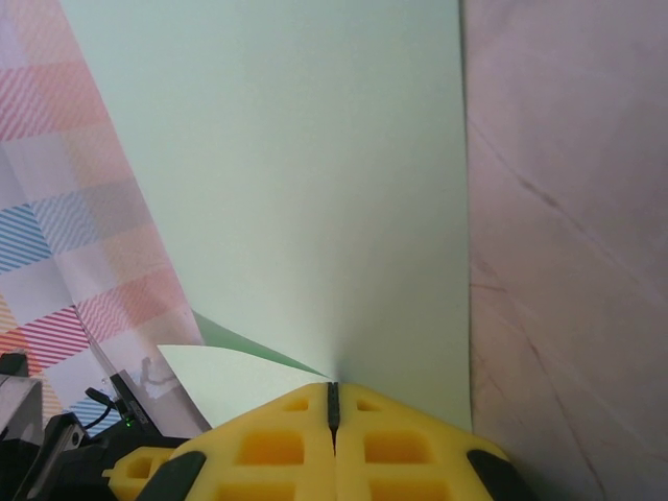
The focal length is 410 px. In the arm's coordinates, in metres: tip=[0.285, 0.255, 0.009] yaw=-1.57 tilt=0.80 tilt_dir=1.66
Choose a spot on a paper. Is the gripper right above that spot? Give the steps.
Paper: at (290, 130)
Spot straight below the gripper: (346, 397)
Offset right in the picture ≈ -0.014 m
Offset up in the picture ≈ 0.059 m
Picture right, in the arm's axes = (cos(yaw), sin(yaw)) = (cos(-1.57), sin(-1.57)) = (0.001, -1.000)
Picture up, in the arm's axes = (-sin(yaw), cos(yaw)) = (1.000, 0.001)
Move = offset right × picture right + offset up × picture up = -0.014 × (0.001, -1.000) + 0.059 × (1.000, 0.001) = (0.059, 0.014) m
New position = tip + move = (0.285, 0.255) + (0.059, 0.014) = (0.344, 0.269) m
Distance to move = √(0.059² + 0.014²) = 0.061 m
Lined up (within 0.02 m)? 0.061 ≥ 0.02, so no
